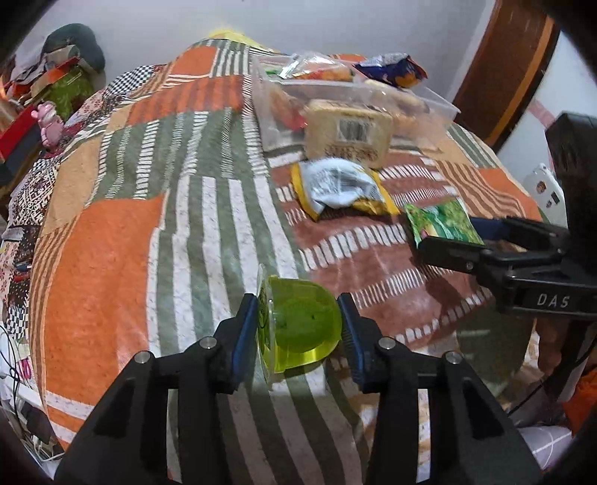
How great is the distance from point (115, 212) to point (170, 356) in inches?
6.69

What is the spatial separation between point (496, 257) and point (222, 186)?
205 millimetres

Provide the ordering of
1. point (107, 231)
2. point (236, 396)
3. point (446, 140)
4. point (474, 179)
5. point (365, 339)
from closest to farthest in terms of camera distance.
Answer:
point (365, 339), point (236, 396), point (107, 231), point (474, 179), point (446, 140)

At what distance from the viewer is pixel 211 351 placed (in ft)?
0.230

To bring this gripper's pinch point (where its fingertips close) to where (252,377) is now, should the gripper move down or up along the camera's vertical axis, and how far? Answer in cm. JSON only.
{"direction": "down", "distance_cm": 4.3}

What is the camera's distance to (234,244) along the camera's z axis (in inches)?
6.04

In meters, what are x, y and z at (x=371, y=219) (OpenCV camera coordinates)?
(0.054, -0.017, 0.166)

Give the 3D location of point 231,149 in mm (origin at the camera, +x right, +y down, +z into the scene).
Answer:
(-72, -97, 220)

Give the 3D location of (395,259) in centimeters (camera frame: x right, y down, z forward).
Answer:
(6.7, 1.3, 15.0)

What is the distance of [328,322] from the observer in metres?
0.108

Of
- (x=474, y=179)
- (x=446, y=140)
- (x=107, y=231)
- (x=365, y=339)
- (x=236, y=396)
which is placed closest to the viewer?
(x=365, y=339)

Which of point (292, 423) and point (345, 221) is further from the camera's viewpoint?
point (345, 221)

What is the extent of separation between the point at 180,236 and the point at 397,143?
10.61 inches

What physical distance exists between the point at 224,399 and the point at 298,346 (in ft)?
0.182

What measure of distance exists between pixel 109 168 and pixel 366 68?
378mm

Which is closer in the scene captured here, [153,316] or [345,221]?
[153,316]

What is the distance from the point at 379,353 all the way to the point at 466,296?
0.105m

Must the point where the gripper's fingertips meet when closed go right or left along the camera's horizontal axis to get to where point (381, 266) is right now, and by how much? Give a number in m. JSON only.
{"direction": "right", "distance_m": 0.055}

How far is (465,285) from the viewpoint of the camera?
0.434 ft

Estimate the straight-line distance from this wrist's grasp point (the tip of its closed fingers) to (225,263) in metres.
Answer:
0.054

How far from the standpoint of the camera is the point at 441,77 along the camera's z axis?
1.446 metres

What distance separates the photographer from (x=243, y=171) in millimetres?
210

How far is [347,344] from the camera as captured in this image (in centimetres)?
9.1

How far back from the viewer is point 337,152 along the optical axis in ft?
0.616

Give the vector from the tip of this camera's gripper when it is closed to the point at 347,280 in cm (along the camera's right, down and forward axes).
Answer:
(3.1, -0.9, 1.5)

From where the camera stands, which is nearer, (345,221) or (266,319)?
(266,319)

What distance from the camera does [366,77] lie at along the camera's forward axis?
0.274 m
